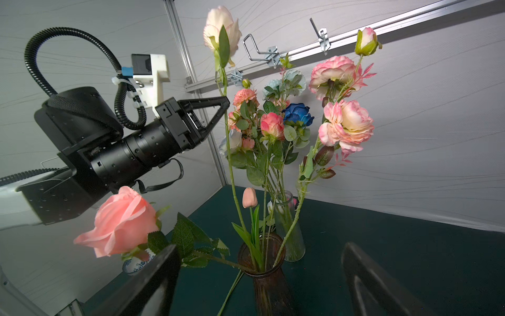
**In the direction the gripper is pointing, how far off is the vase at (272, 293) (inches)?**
5.6 inches

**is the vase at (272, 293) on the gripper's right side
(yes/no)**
yes

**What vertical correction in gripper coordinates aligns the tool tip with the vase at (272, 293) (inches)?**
12.2 inches down

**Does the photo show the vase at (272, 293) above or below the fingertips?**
below

